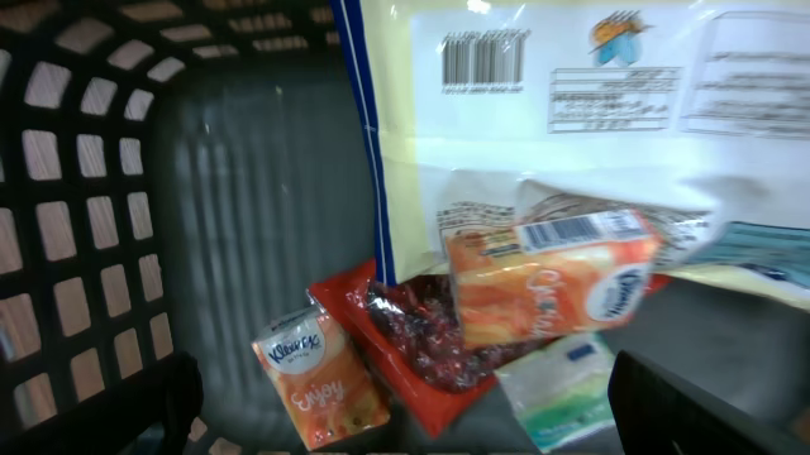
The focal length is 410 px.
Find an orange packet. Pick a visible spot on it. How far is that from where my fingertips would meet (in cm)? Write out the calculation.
Where the fingertips would meet: pixel (401, 373), depth ≈ 9.5 cm
Orange packet: pixel (552, 276), depth ≈ 15.2 cm
Ahead = object depth − fingertip depth = 15.2 − 9.5 = 5.7 cm
Right of the fingertips ≈ 5.5 cm
Down from the fingertips ≈ -1.6 cm
Distance = √(ahead² + right² + down²) = √(5.7² + 5.5² + (-1.6)²) = 8.1 cm
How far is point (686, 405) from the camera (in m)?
0.07
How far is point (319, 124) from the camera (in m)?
0.23
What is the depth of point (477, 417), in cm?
24.9
